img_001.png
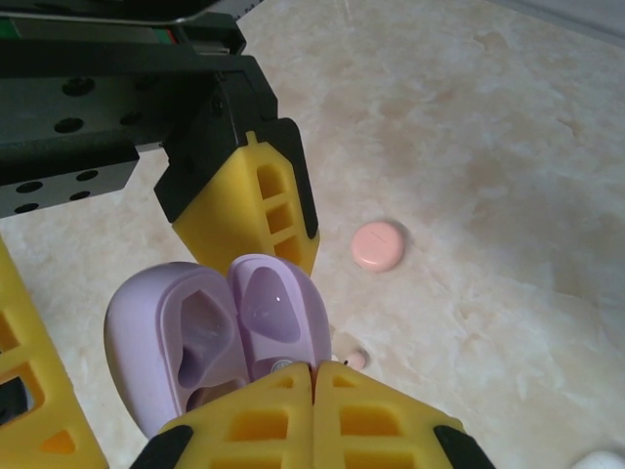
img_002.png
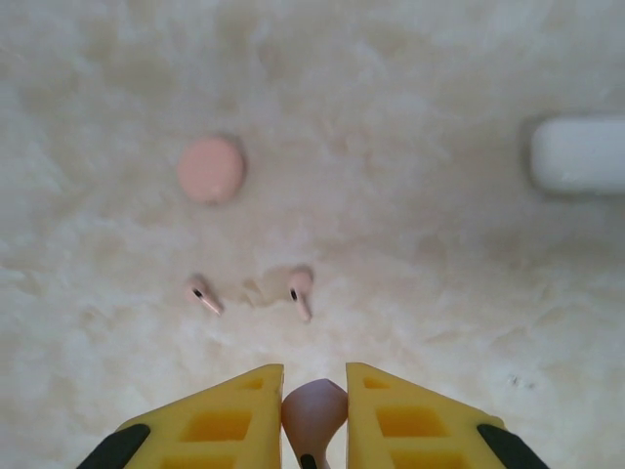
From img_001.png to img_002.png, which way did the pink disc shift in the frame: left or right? left
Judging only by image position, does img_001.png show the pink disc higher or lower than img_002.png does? lower
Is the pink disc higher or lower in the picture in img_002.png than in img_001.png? higher
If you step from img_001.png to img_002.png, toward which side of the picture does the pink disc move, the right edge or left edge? left edge
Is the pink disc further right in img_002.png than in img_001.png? no
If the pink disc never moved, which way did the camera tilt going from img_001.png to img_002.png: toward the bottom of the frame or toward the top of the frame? toward the bottom of the frame
